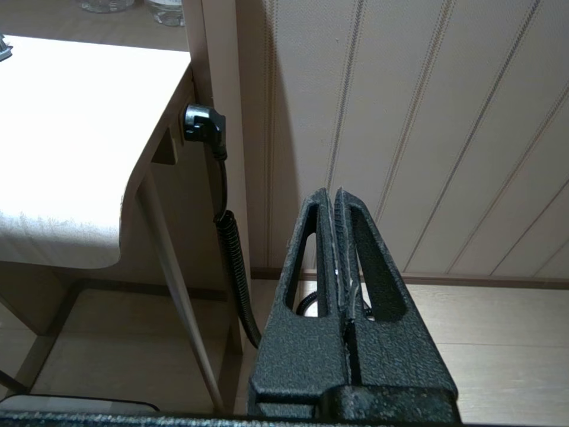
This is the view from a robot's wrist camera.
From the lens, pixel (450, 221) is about 92 centimetres away.
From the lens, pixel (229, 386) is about 91 centimetres away.
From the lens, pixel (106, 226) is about 29 centimetres away.
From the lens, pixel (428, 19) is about 55 centimetres away.
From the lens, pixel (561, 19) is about 54 centimetres away.
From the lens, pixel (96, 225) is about 29 centimetres away.
